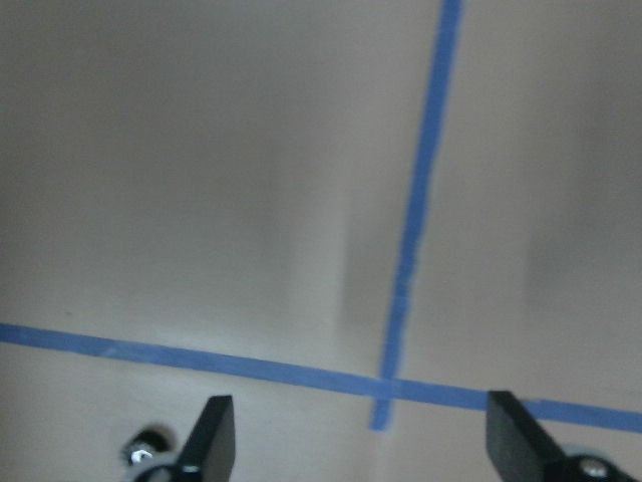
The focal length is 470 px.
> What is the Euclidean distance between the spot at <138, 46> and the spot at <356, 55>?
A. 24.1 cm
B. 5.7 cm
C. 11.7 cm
C
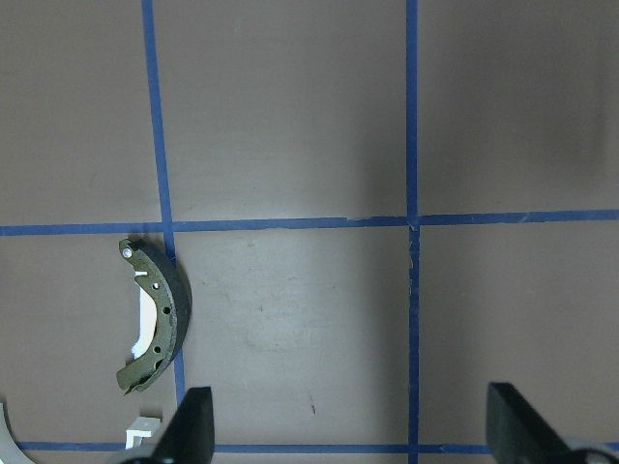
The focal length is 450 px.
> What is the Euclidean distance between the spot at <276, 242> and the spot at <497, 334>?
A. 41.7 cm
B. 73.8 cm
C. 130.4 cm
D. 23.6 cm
D
